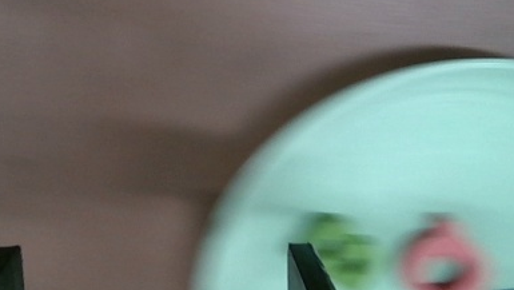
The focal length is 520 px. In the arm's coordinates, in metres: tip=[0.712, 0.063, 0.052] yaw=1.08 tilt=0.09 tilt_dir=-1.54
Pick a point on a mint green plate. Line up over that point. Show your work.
Mint green plate: at (498, 145)
Where the gripper would land: (172, 191)
Gap right in the image ≈ 0.129 m
Gap up in the image ≈ 0.022 m
Image right, in the arm's axes = (cos(yaw), sin(yaw)) = (cos(1.08), sin(1.08)) = (0.471, 0.882)
Image up, in the arm's axes = (-sin(yaw), cos(yaw)) = (-0.882, 0.471)
Move = gap right × image right + gap up × image up = 0.129 × (0.471, 0.882) + 0.022 × (-0.882, 0.471) = (0.041, 0.124) m
Goal = tip + move = (0.712, 0.063) + (0.041, 0.124) = (0.753, 0.187) m
Distance to move = √(0.041² + 0.124²) = 0.131 m
Lined up already (within 0.02 m)? 0.131 ≥ 0.02, so no
